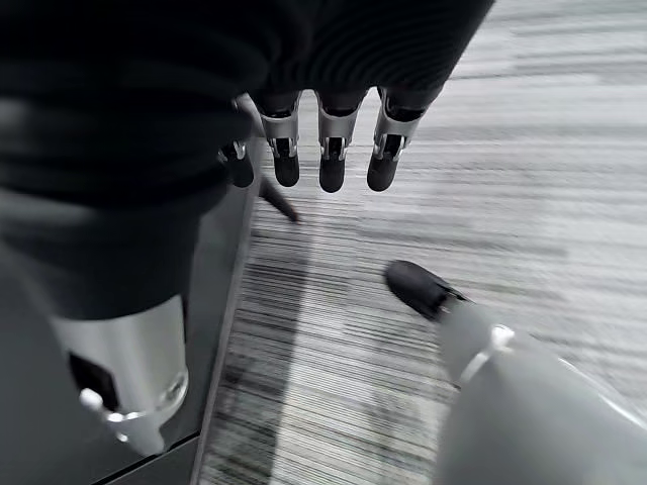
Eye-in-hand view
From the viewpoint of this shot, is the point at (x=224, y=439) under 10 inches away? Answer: No.
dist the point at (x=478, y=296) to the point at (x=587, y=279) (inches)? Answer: 6.3 inches.
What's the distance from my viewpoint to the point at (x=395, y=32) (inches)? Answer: 2.6 inches.
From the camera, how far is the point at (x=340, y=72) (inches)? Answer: 2.9 inches.
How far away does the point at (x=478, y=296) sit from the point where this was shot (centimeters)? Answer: 53.6 centimeters.
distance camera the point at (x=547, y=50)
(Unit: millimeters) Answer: 591 millimeters.
